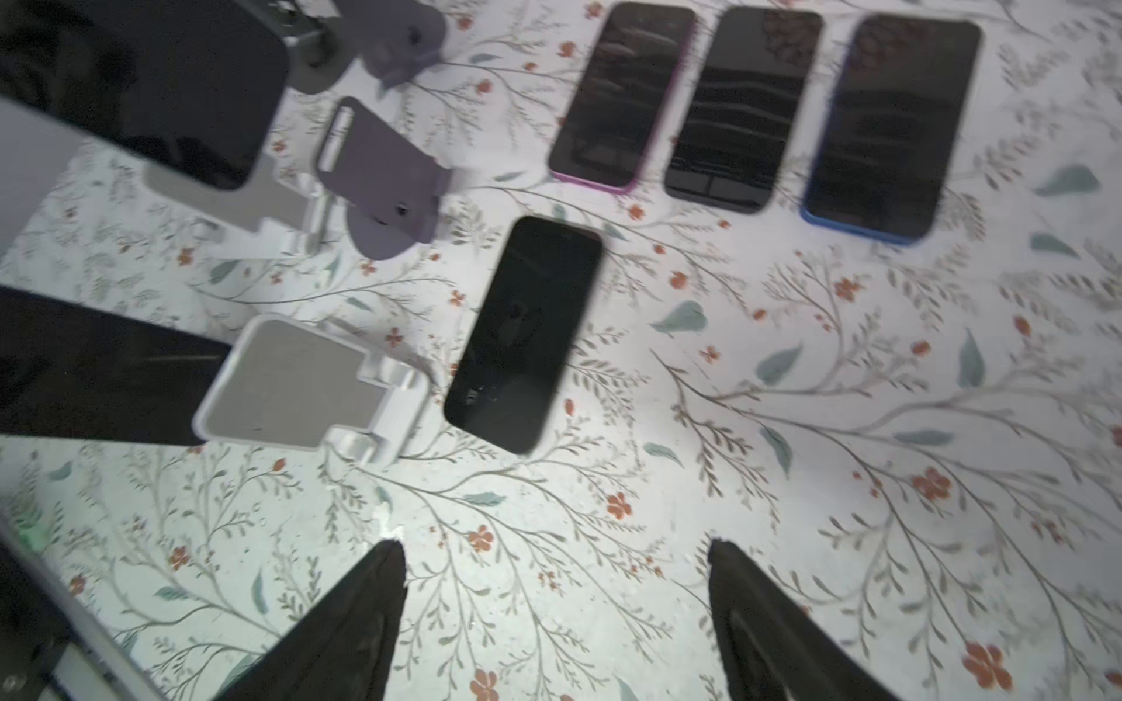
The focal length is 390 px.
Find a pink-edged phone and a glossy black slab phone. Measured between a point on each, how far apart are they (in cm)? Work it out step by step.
Pink-edged phone: at (605, 135), depth ≈ 28.5 cm
Glossy black slab phone: at (874, 188), depth ≈ 23.8 cm
Offset in the image plane ≈ 16.6 cm
Depth offset = 28.5 − 23.8 = 4.7 cm
Straight-line distance = √(offset in the image plane² + depth offset²) = √(16.6² + 4.7²) = 17.3 cm
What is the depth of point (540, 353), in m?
0.258
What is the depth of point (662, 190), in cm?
27.4
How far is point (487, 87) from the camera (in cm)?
32.9
